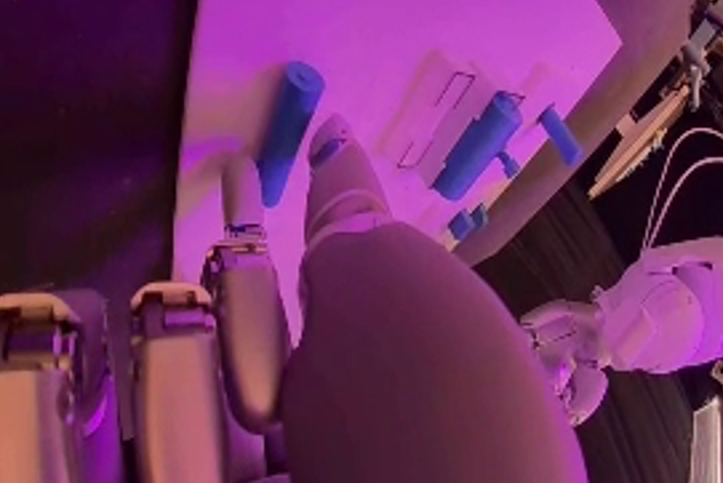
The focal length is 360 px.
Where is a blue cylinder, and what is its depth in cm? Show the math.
Pixel: (484, 140)
Endpoints: (440, 190), (514, 102)
Apparent size = √((514 - 440)² + (190 - 102)²) = 115 px
Physical size ≈ 5.9 cm
Depth = focal length · physical size / apparent size = 360 · 5.9 / 115 = 18.5 cm
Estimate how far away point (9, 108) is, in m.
0.074
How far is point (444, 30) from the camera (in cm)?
13.7
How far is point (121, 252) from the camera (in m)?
0.141
